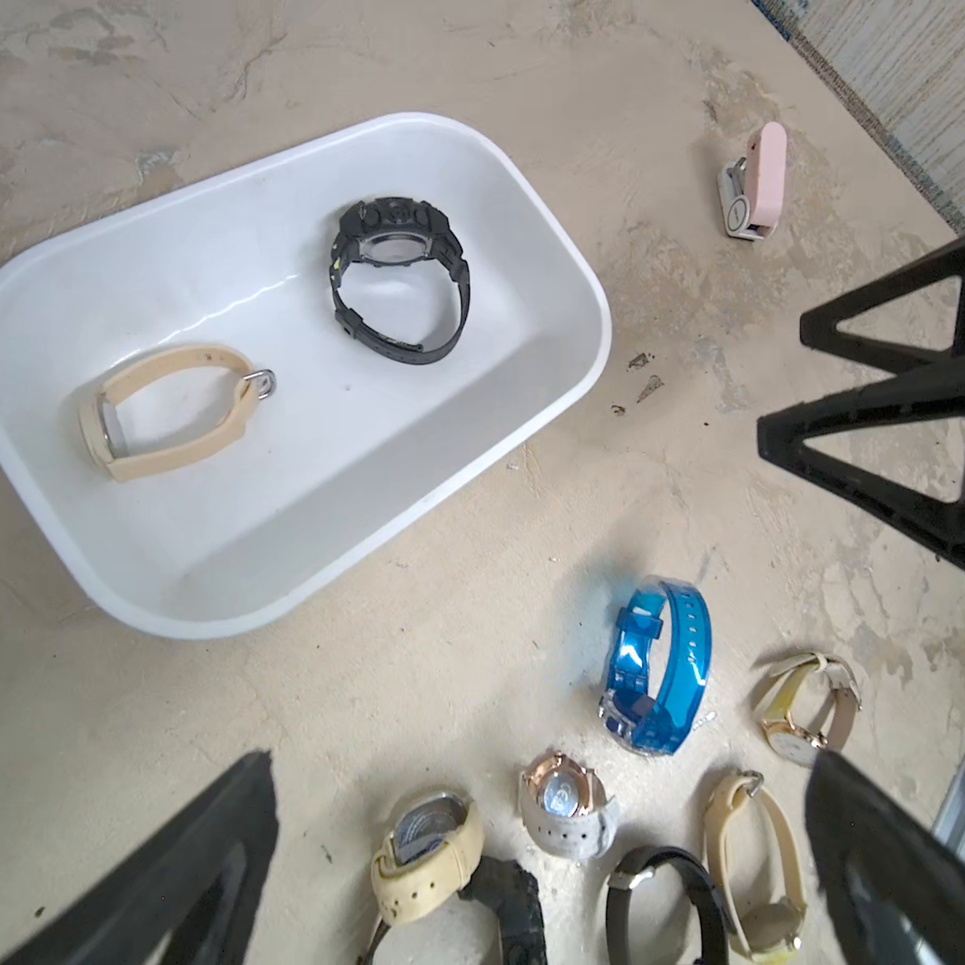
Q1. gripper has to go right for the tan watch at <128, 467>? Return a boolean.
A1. false

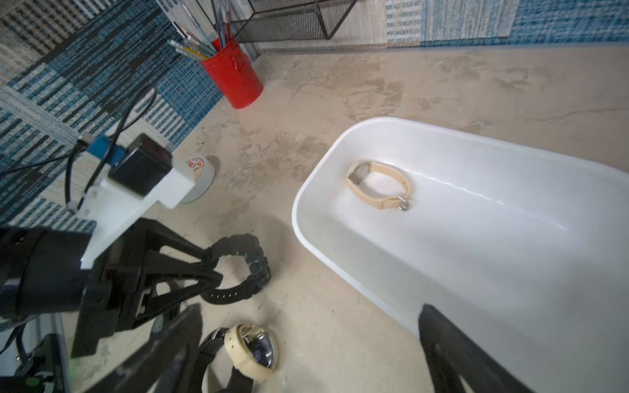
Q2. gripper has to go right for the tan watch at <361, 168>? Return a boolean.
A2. true

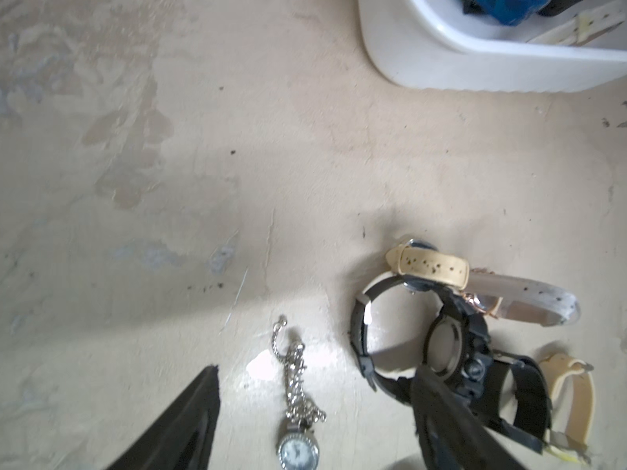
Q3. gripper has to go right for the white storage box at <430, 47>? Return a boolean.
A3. true

